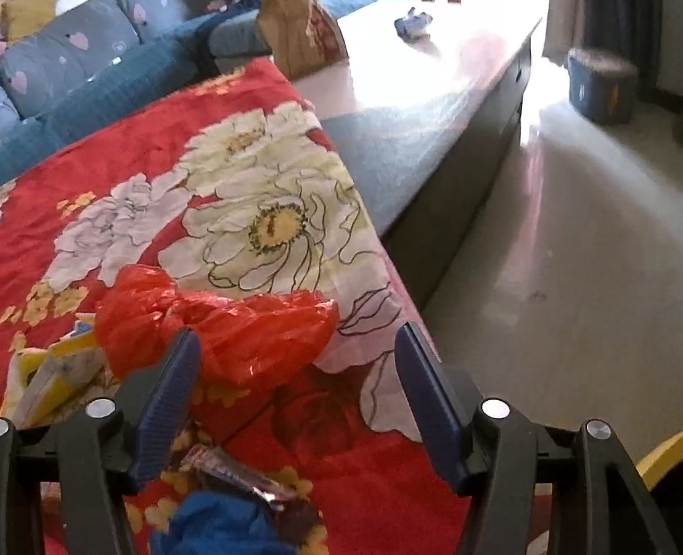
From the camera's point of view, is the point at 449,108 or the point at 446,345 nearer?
the point at 449,108

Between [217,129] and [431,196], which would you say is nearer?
[217,129]

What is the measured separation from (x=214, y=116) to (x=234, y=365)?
366 millimetres

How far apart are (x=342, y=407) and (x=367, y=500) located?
47 millimetres

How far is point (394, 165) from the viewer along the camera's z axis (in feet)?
1.767

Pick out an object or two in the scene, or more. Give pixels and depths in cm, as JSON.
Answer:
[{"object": "blue sofa", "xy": [45, 73], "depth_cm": 157.6}, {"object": "yellow wrapper", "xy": [52, 380], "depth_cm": 18.1}, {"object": "red bag", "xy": [225, 325], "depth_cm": 15.5}, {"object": "foil wrapper", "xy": [243, 474], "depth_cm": 14.3}, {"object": "bare tabletop", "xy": [415, 78], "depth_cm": 72.9}, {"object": "brown paper bag", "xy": [298, 23], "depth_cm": 74.4}]

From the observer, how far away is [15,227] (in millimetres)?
359

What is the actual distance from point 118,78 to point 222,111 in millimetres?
1684

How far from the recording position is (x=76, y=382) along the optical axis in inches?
7.51

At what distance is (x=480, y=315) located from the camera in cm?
84.3

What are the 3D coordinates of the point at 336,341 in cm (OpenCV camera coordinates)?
(-0.2, 3.2, 19.2)

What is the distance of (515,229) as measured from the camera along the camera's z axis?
982 mm

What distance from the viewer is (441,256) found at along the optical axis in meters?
0.798

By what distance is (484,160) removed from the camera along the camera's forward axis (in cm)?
83.2

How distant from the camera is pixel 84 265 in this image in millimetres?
275

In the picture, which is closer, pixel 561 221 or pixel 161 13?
pixel 561 221

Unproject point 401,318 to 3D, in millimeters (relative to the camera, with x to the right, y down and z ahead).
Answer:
(30, 21, 190)

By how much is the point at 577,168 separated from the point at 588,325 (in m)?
0.628
